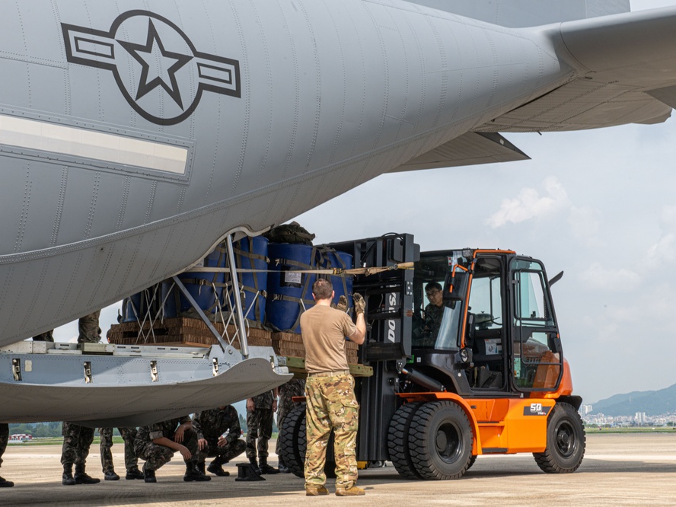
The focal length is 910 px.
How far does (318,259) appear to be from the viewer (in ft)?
29.4

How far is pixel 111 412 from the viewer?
729cm

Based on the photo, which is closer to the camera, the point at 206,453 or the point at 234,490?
the point at 234,490

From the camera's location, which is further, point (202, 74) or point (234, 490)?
point (234, 490)

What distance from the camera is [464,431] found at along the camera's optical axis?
9.91 meters

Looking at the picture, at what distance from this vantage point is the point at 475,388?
10508 millimetres

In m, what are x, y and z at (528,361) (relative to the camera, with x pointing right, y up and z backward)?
(2.29, -1.29, -10.87)

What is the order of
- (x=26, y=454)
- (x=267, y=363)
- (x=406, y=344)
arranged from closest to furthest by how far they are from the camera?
(x=267, y=363), (x=406, y=344), (x=26, y=454)

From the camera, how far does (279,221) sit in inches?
311

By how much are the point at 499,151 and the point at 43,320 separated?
7.43m

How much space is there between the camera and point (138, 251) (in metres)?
6.87

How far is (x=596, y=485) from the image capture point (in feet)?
28.0

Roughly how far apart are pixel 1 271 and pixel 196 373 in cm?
177

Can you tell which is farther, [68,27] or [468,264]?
[468,264]

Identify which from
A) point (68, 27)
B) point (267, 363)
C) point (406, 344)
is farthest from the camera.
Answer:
point (406, 344)

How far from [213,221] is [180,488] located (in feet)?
10.1

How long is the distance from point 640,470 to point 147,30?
8509mm

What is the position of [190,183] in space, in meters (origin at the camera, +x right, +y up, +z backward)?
(-1.13, 0.54, -6.96)

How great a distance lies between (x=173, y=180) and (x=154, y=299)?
157 centimetres

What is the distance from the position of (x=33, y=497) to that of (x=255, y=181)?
370 centimetres

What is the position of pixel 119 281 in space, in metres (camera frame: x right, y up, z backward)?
(-1.67, -0.21, -6.93)

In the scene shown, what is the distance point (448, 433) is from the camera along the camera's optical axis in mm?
9945

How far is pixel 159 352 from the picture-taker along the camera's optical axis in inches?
280
